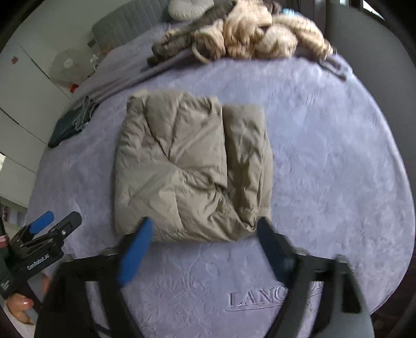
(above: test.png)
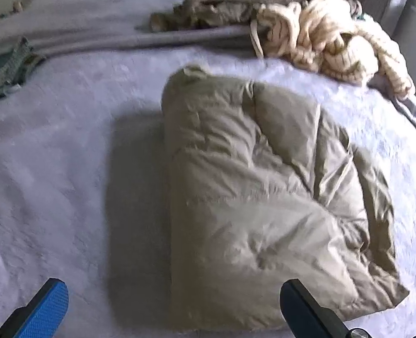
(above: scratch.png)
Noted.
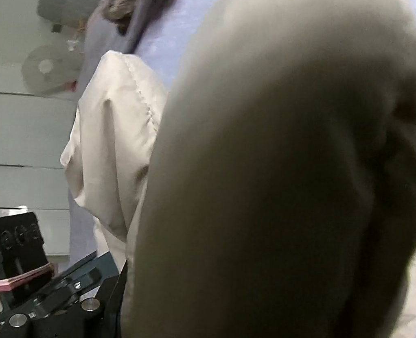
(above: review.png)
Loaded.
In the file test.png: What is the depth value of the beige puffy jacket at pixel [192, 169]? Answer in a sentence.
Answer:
The range from the camera to the beige puffy jacket at pixel [192, 169] is 225 millimeters.
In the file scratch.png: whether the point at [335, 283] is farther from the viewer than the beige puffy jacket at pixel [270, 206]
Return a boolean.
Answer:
False
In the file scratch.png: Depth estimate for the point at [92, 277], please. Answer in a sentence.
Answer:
The camera sees the point at [92, 277] at a depth of 261 millimeters.
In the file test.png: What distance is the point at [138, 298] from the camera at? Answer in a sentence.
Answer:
Seen from the camera, the point at [138, 298] lies at a depth of 237 millimeters.
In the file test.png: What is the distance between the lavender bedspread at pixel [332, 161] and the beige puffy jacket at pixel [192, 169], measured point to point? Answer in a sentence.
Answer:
The direct distance between the lavender bedspread at pixel [332, 161] and the beige puffy jacket at pixel [192, 169] works out to 286 millimeters.
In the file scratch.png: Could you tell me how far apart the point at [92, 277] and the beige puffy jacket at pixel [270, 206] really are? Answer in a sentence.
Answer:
The real-world distance between the point at [92, 277] and the beige puffy jacket at pixel [270, 206] is approximately 219 millimeters.
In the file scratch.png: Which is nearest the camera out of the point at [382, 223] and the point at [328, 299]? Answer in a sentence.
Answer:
Checking the point at [382, 223] against the point at [328, 299], the one with less depth is the point at [328, 299].
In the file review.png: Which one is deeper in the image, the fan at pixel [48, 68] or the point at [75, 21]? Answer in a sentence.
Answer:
Comparing the fan at pixel [48, 68] and the point at [75, 21], the more distant object is the fan at pixel [48, 68].
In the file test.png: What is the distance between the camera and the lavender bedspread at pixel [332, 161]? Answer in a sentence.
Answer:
Looking through the camera, the lavender bedspread at pixel [332, 161] is about 251 millimeters away.
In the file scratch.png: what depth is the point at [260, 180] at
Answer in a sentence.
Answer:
The estimated depth of the point at [260, 180] from the camera is 245 millimeters.
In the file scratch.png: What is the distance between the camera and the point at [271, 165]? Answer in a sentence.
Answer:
The point at [271, 165] appears at a camera distance of 260 millimeters.
